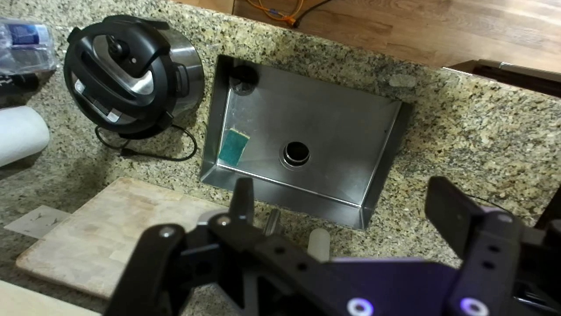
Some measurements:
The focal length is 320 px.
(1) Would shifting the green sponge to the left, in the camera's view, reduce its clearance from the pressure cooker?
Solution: yes
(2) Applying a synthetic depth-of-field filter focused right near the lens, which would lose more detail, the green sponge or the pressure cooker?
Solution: the green sponge
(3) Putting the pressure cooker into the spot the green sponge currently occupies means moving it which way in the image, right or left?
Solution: right
